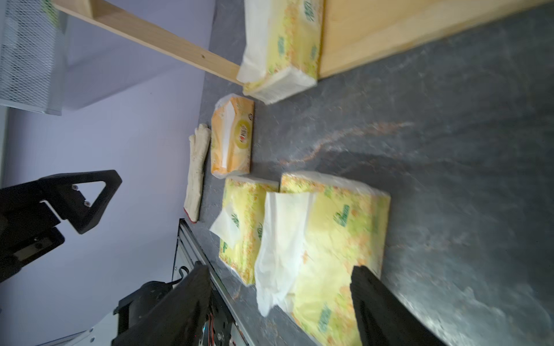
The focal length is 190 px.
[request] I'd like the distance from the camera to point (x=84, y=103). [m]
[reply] 0.474 metres
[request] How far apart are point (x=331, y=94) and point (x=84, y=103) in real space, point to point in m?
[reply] 0.597 metres
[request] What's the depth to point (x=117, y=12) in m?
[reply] 0.172 metres
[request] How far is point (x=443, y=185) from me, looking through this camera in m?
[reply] 0.137 metres
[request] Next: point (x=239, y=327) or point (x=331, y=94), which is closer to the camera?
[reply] Point (x=331, y=94)
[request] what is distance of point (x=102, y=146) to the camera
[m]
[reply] 0.504 metres
